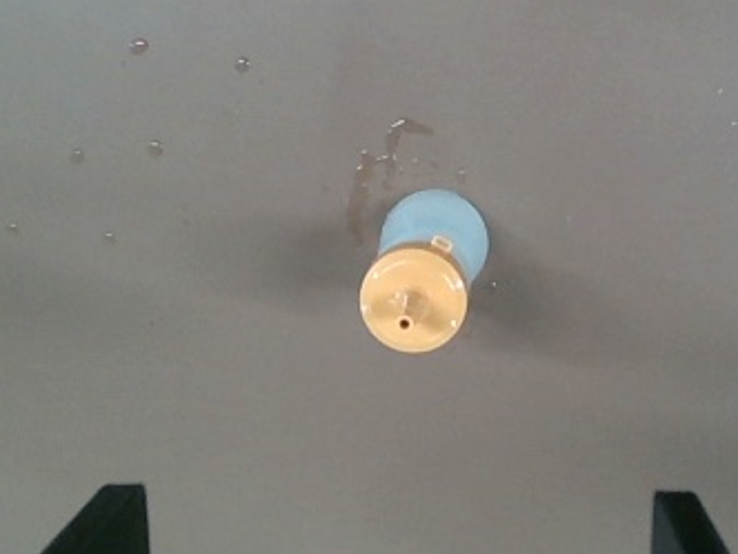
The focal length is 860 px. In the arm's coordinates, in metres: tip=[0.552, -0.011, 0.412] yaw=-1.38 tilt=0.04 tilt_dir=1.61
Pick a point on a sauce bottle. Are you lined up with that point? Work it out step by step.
Sauce bottle: pixel (421, 283)
Going straight down, the gripper lands at: (465, 223)
Error right in the image ≈ -0.018 m
Error up in the image ≈ -0.012 m
Image right, in the arm's axes = (cos(yaw), sin(yaw)) = (cos(-1.38), sin(-1.38)) = (0.190, -0.982)
Image up, in the arm's axes = (-sin(yaw), cos(yaw)) = (0.982, 0.190)
Move = error right · image right + error up · image up = -0.018 · (0.190, -0.982) + (-0.012) · (0.982, 0.190) = (-0.015, 0.015) m
New position = tip + move = (0.552, -0.011) + (-0.015, 0.015) = (0.537, 0.004) m
Length of the move = √((-0.015)² + 0.015²) = 0.021 m
Lined up (within 0.02 m)? 0.021 ≥ 0.02, so no
